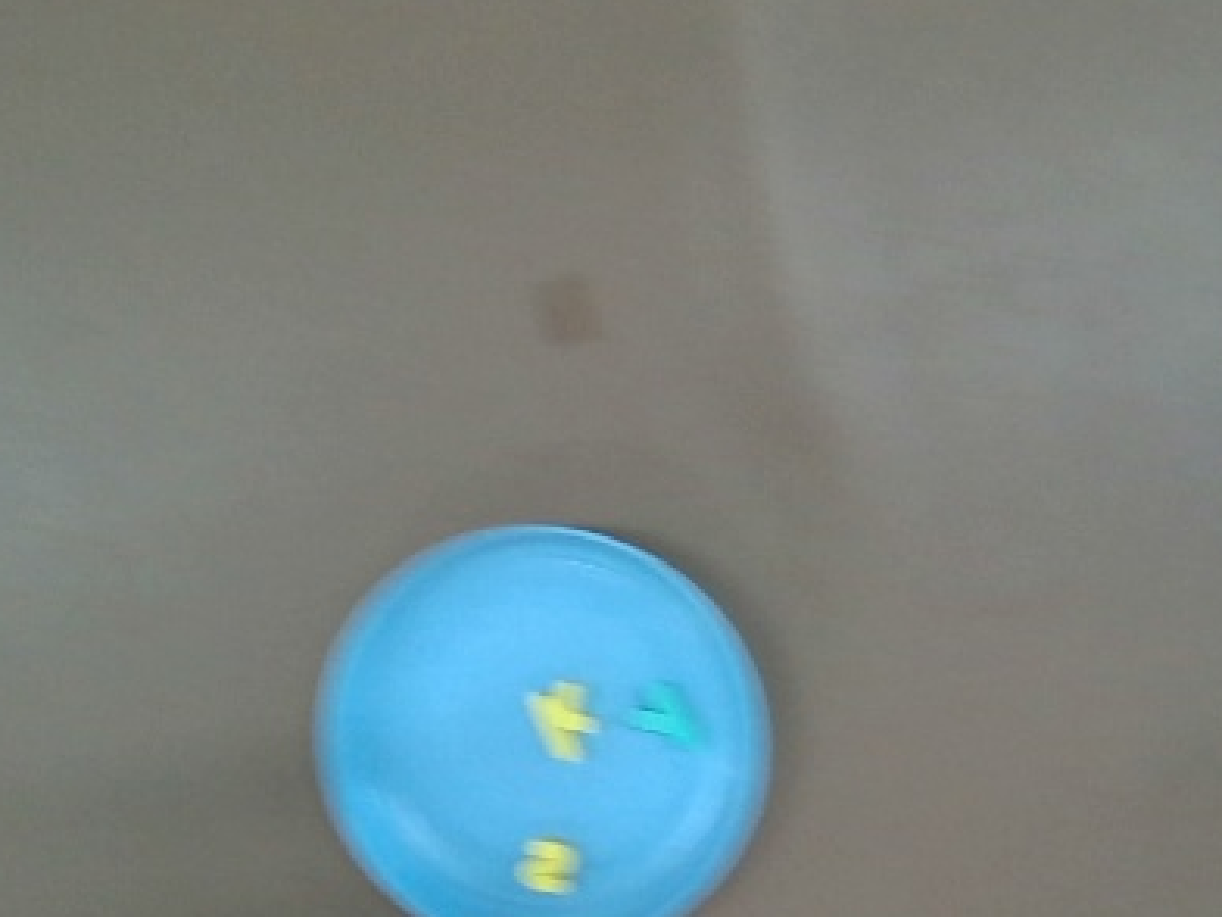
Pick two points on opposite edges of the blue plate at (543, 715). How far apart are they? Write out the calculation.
True size ≈ 20.3 cm
Edge pixels: (316, 740), (768, 740)
Size in the image = 768 - 316 = 452 px
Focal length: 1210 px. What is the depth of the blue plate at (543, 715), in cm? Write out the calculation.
Depth = focal length * true size / size in the image = 1210 * 20.3 / 452 = 54.3 cm
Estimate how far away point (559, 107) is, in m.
0.54
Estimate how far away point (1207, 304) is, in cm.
54.5
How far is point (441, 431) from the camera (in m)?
0.55
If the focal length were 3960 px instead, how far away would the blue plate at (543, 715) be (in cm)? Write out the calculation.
Depth = focal length * true size / size in the image = 3960 * 20.3 / 452 = 177.8 cm
